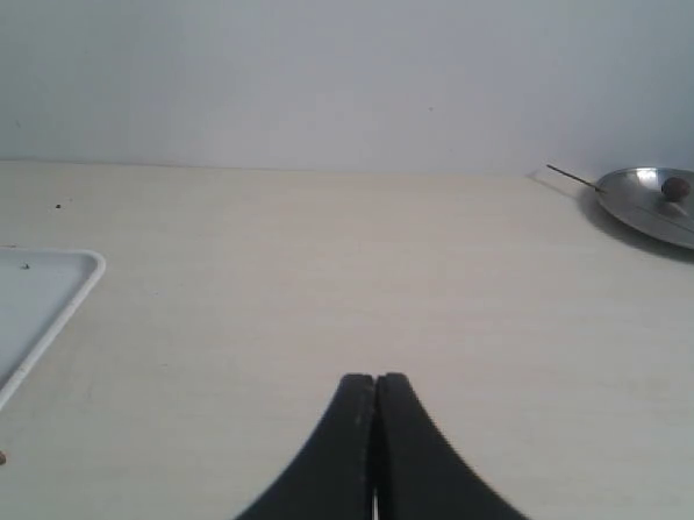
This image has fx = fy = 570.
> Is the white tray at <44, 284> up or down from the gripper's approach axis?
Down
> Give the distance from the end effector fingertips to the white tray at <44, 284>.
About 41.6 cm
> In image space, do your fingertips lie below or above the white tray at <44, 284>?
Below
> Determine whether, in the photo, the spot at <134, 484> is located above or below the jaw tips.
Below
